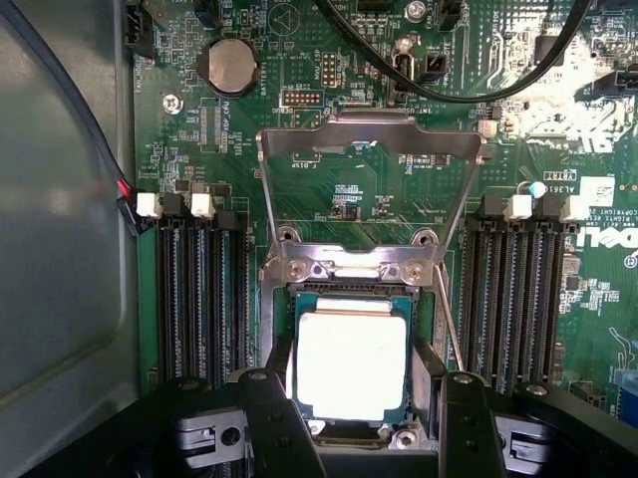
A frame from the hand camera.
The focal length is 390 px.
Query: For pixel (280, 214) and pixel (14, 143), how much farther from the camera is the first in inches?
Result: 2.3
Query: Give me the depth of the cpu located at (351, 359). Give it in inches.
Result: 5.9
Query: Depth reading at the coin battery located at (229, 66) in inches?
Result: 6.0
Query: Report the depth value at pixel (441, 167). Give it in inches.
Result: 6.2
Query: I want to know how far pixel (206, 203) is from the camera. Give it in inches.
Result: 5.6
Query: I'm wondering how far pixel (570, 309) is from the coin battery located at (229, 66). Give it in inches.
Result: 6.6
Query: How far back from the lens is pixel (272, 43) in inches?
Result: 6.1
